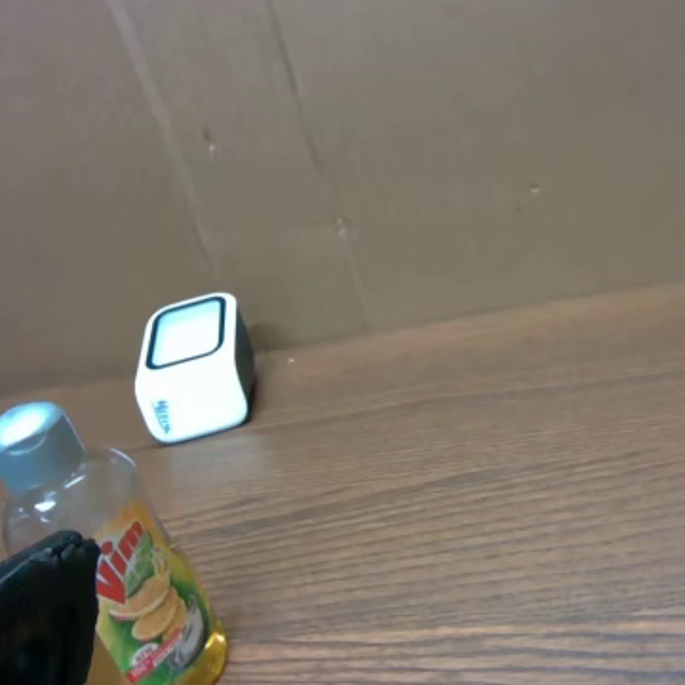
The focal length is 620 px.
| the bottle camera range (centimeters) | 25.6 |
| the bottle lateral offset (centimeters; positive means right) | -14.6 |
